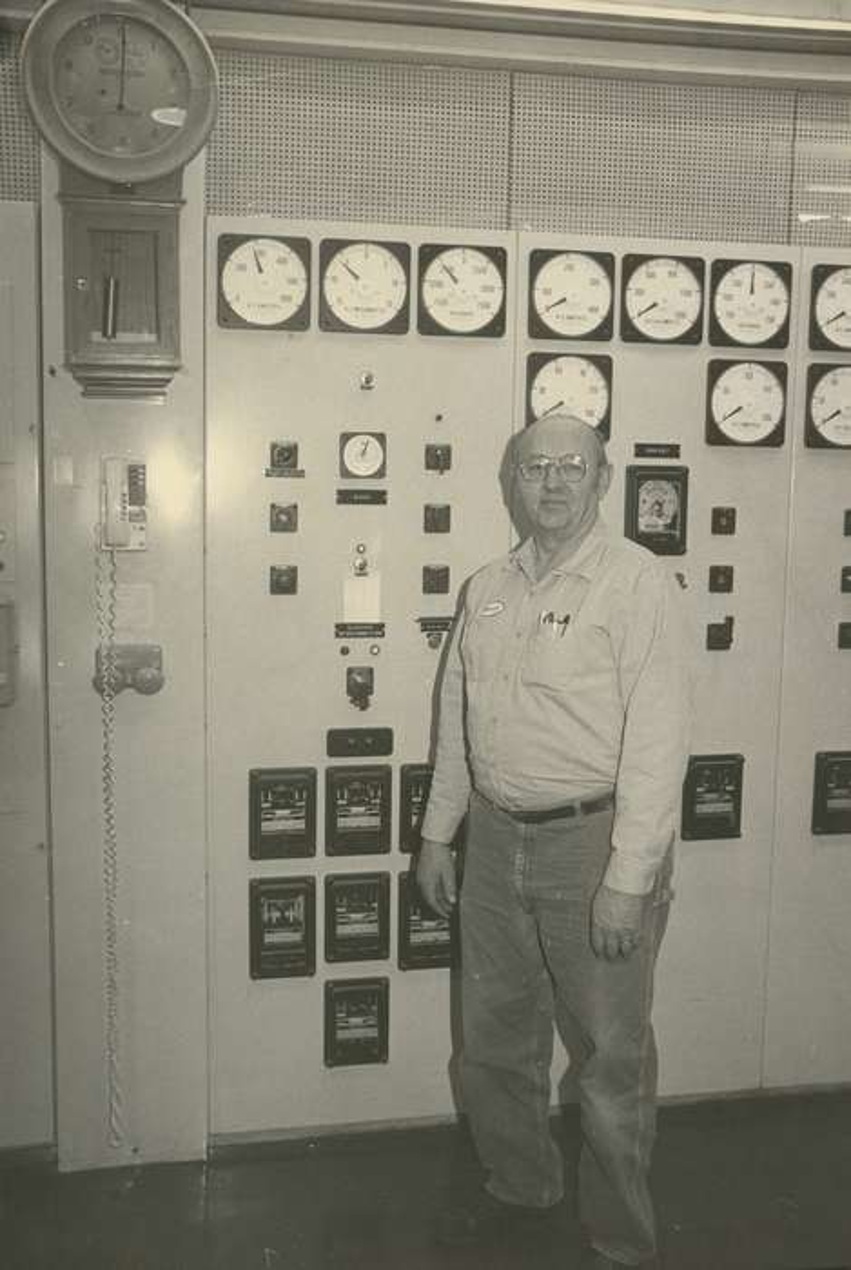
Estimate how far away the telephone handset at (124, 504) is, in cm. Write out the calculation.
Endpoints: (124, 458), (124, 551)
True span: about 24.4 cm
Span in the image = 551 - 458 = 93 px
Focal length: about 1070 px
Depth = focal length * true span / span in the image = 1070 * 24.4 / 93 = 280.7 cm
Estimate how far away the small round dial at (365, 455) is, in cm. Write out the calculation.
Endpoints: (362, 432), (362, 479)
True span: about 13.2 cm
Span in the image = 479 - 432 = 47 px
Depth = focal length * true span / span in the image = 1070 * 13.2 / 47 = 300.5 cm
